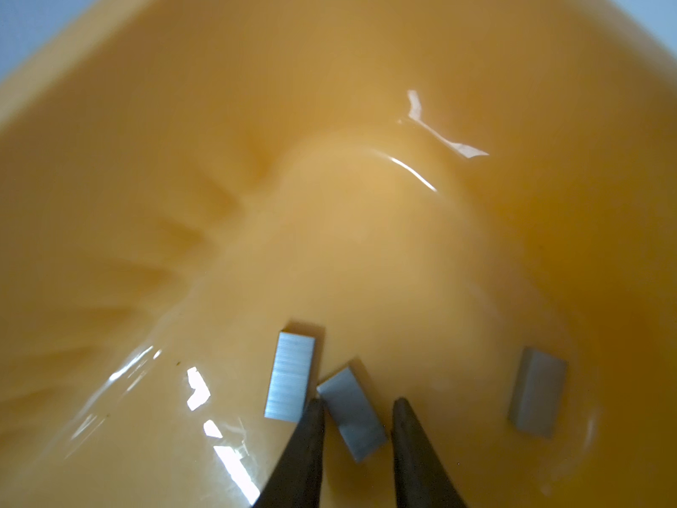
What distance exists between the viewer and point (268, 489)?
6.3 centimetres

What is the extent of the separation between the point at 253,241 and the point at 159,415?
64mm

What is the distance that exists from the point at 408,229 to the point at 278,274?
1.99 inches

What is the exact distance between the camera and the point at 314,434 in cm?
7.8

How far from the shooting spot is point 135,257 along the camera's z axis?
8.5 centimetres

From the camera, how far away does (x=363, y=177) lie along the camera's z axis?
4.19 inches

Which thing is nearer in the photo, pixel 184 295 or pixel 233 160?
pixel 233 160

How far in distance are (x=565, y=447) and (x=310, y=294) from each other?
104 mm

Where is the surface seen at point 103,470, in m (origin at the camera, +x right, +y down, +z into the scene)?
(-0.079, 0.068, 0.103)

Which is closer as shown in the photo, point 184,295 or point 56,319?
point 56,319

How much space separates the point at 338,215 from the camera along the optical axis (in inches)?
4.19

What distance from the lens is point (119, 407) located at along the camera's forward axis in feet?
0.344

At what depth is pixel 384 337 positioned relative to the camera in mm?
103

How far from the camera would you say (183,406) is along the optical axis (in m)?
0.104

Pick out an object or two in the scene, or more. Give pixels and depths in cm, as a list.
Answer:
- yellow plastic tray (350,131): 10.3 cm
- short grey metal staple strip (353,418): 9.7 cm

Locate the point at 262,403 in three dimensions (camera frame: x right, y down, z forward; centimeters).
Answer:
(-2.6, 4.9, 10.3)

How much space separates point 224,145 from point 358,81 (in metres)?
0.042
